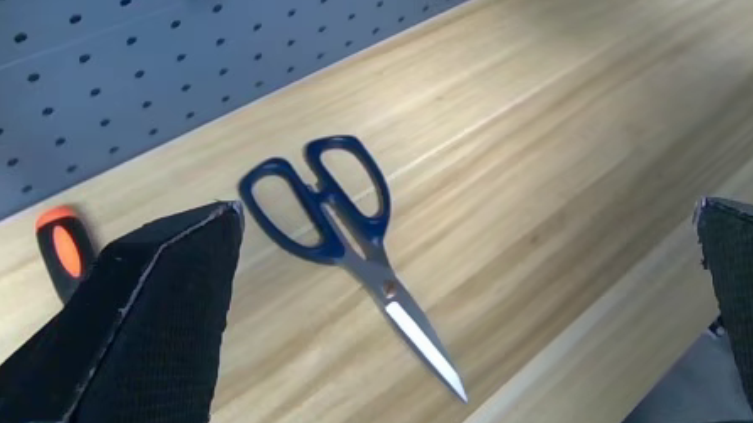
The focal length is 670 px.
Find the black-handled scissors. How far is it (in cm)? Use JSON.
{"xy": [333, 250], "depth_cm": 37.0}
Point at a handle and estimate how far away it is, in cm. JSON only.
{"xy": [66, 246], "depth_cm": 34.2}
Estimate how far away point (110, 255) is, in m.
0.078
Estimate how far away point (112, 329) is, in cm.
6.6
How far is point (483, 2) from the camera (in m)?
0.526
